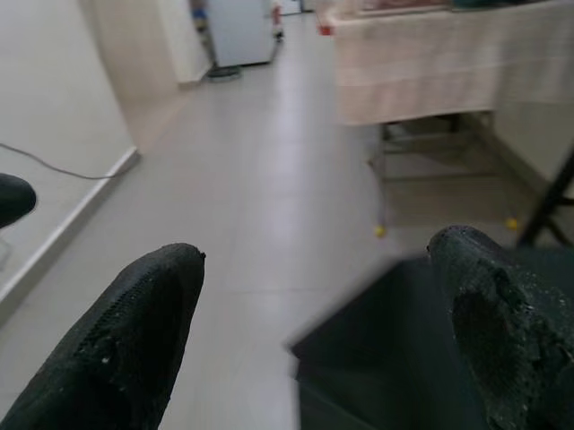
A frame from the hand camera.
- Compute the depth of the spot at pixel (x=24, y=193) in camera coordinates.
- 188 millimeters.
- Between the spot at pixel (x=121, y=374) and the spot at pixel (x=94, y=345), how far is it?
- 7 millimeters.
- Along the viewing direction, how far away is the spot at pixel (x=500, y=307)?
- 69 millimeters.
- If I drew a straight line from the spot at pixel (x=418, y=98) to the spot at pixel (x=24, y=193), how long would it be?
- 833 millimeters.
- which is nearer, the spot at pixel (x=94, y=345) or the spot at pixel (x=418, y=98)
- The spot at pixel (x=94, y=345).
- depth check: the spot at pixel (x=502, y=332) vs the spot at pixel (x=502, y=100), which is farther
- The spot at pixel (x=502, y=100).
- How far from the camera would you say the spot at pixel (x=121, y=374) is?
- 63 millimeters.
